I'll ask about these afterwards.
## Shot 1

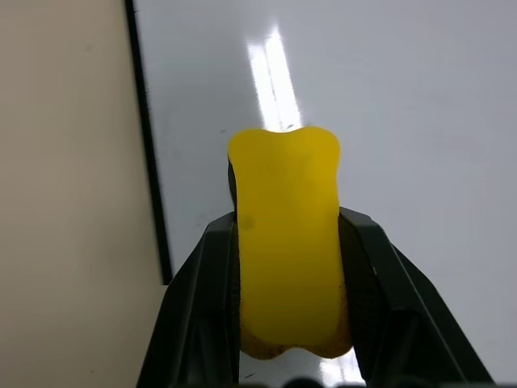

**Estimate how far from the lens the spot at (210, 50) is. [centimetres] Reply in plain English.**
12.5 cm, roughly.

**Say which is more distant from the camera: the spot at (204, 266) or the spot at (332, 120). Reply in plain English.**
That would be the spot at (332, 120).

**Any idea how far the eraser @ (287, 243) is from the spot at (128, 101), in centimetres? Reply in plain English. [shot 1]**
Somewhere around 8.3 cm.

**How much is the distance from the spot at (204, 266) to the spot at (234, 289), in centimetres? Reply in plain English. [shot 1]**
Somewhere around 0.8 cm.

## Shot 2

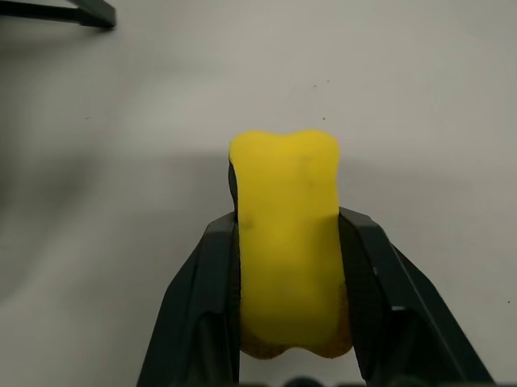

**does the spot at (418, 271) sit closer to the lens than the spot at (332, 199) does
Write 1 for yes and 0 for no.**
1

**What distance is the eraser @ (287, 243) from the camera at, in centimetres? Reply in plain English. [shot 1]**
8.3 cm or so.

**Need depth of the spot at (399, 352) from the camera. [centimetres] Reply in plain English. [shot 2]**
That's 6.3 cm.

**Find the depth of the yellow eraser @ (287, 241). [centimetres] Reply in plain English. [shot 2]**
8.5 cm.

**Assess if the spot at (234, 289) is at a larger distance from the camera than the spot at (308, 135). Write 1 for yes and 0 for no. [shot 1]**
0

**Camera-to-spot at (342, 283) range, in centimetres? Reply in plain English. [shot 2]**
I'd say 8.0 cm.

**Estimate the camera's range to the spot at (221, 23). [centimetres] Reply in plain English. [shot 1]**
I'd estimate 12.6 cm.

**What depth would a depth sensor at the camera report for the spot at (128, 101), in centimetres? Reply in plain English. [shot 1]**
Roughly 12.0 cm.

